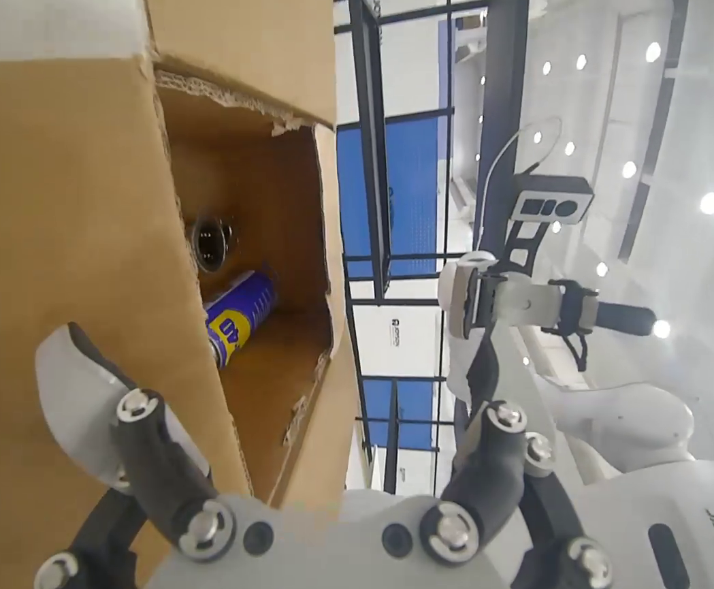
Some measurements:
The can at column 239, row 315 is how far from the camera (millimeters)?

317 mm.

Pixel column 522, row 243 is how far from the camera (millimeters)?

361 mm.

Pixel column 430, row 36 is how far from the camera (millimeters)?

2409 mm.

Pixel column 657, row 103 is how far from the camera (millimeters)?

4013 mm.

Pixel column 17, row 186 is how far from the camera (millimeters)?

78 mm.

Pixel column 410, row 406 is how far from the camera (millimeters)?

3883 mm.

